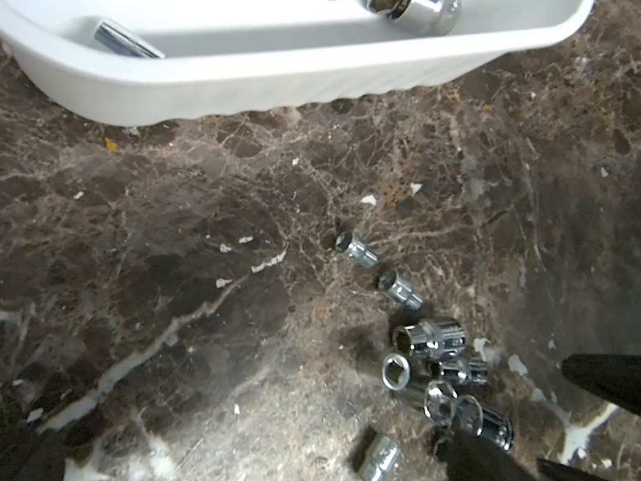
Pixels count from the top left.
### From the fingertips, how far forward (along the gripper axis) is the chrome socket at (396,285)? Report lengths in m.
0.088 m

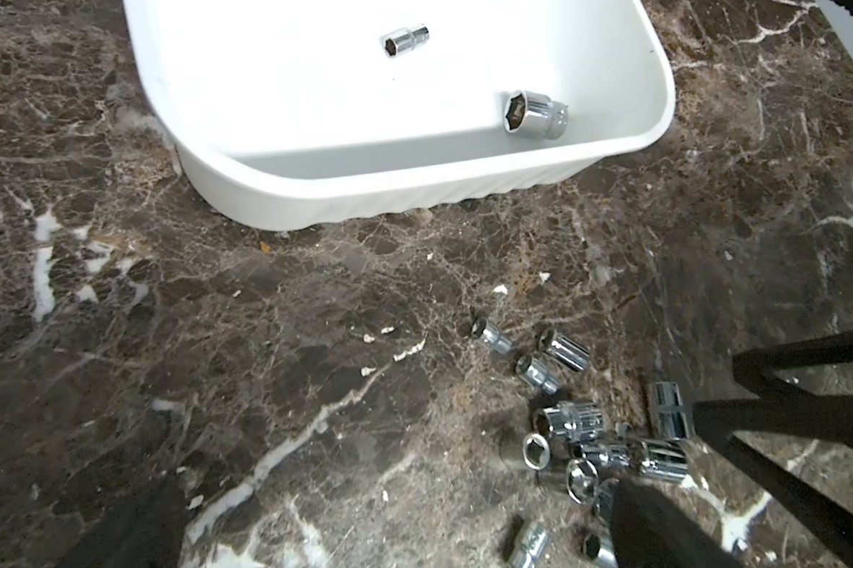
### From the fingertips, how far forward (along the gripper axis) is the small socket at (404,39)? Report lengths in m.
0.219 m

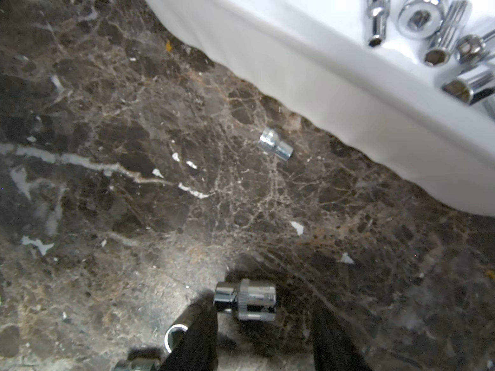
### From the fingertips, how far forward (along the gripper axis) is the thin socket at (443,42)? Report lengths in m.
0.060 m

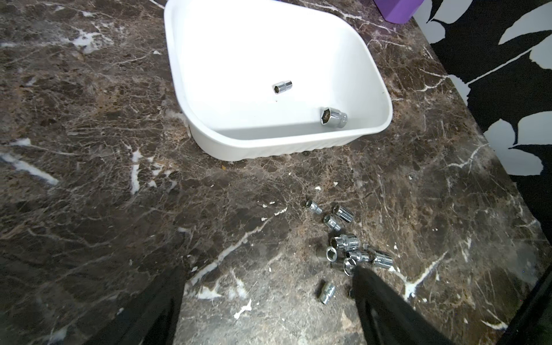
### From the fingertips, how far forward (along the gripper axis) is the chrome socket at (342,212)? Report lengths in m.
0.123 m

